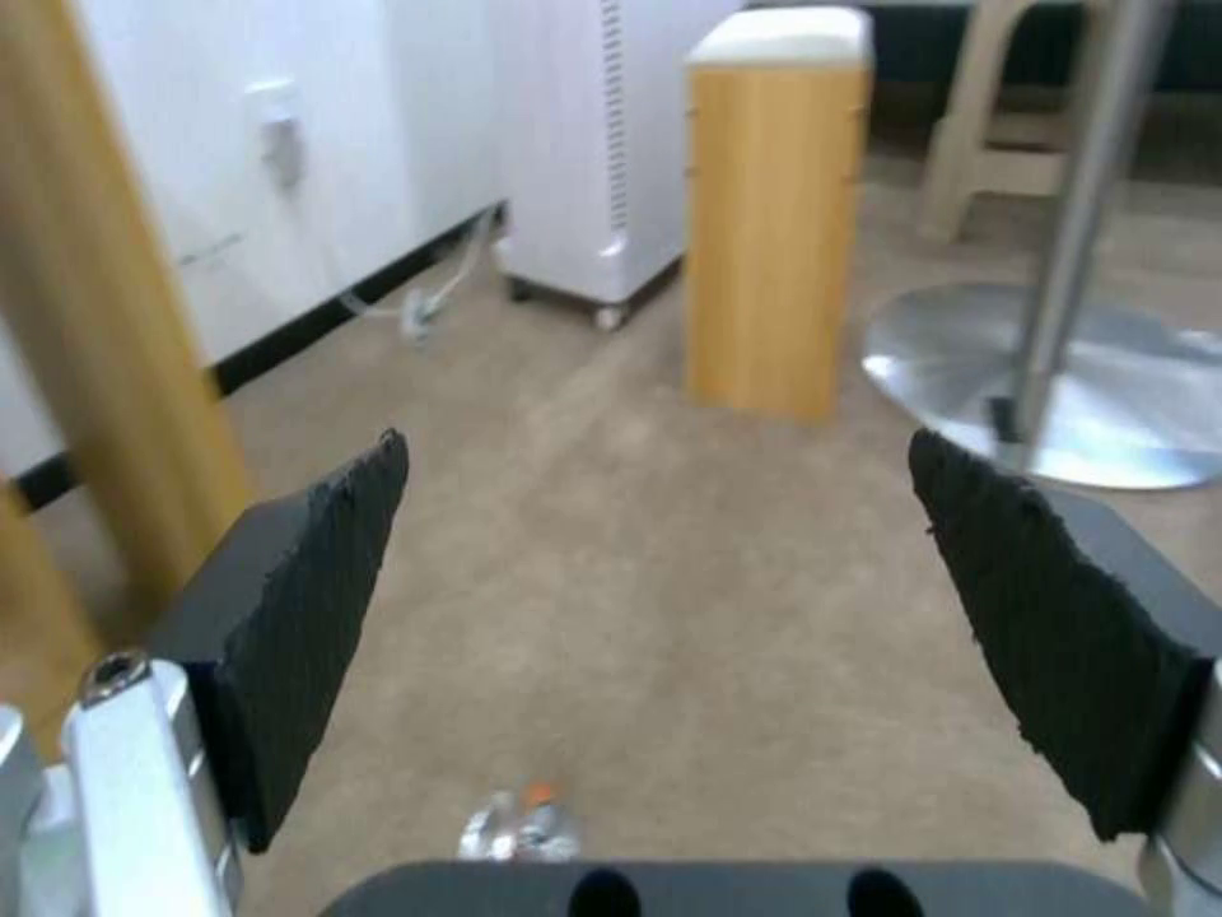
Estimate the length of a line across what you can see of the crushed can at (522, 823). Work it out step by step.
Real span ~ 10.4 cm
Edge pixels: (467, 823), (572, 823)
Span in pixels = 572 - 467 = 105 px
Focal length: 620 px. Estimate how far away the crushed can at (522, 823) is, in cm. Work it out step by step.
Distance from the camera = focal length * real span / span in pixels = 620 * 10.4 / 105 = 61.4 cm
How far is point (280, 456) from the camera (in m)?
1.048
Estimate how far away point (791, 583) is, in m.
0.779
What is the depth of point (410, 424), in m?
1.089
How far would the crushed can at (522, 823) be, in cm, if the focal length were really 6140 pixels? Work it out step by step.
Distance from the camera = focal length * real span / span in pixels = 6140 * 10.4 / 105 = 608.2 cm
